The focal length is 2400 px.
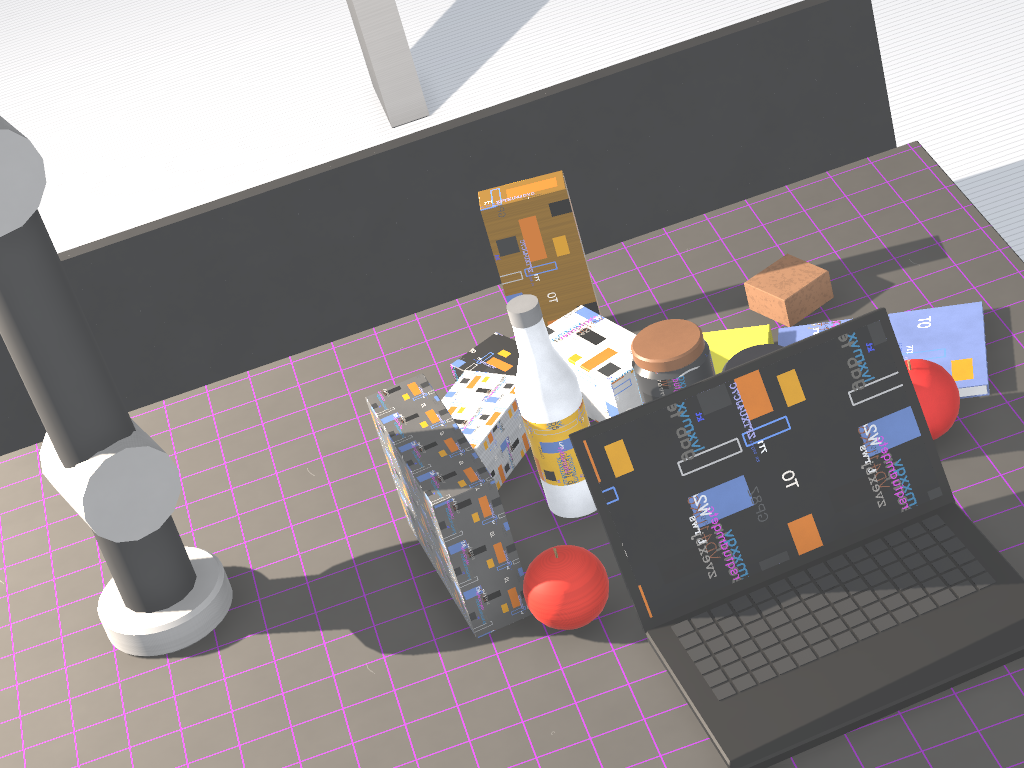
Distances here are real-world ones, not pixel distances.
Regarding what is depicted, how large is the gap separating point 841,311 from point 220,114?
2735 millimetres

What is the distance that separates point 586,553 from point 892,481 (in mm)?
282

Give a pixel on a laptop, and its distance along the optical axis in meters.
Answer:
(800, 545), 2.146 meters

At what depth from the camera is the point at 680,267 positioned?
2.615 meters

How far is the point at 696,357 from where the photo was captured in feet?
7.437

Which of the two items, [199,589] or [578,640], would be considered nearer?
[578,640]

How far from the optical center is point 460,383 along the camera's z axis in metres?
2.423

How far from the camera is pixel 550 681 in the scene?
2122mm

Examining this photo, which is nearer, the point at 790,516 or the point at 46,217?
the point at 790,516

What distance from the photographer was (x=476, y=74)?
4859mm

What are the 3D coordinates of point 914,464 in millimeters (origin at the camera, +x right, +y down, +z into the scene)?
(362, 72, 2159)

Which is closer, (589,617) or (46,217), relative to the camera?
(589,617)

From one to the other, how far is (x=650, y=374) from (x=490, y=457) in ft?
0.618

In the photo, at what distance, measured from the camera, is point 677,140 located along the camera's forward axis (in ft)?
9.107

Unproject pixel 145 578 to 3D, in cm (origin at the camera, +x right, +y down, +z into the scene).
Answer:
(-34.5, 18.3, 226.2)

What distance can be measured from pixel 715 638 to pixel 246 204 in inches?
34.16

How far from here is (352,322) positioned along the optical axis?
110.17 inches

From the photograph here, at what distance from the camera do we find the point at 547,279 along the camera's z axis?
2.495m
